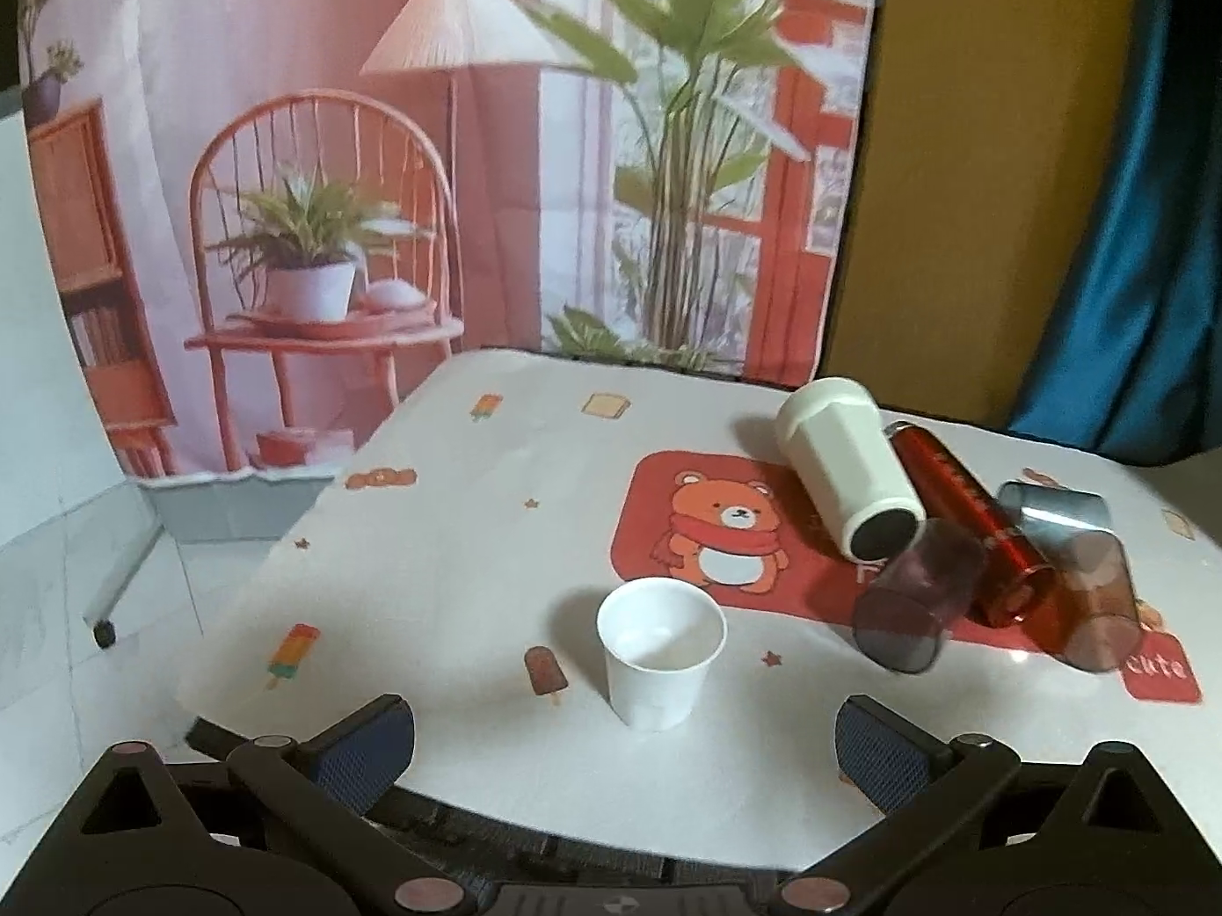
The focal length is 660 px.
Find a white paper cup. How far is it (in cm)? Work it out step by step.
Position in the image: (659, 630)
Edge pixels: (653, 577), (678, 723)
Span in the image = √((678 - 653)² + (723 - 577)²) = 148 px
Physical span ≈ 8.1 cm
Distance = focal length × physical span / span in the image = 660 × 8.1 / 148 = 36.1 cm
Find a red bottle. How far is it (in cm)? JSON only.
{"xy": [1016, 578], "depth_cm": 38.7}
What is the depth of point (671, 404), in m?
0.628
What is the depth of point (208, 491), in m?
1.042
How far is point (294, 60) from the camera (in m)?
0.576
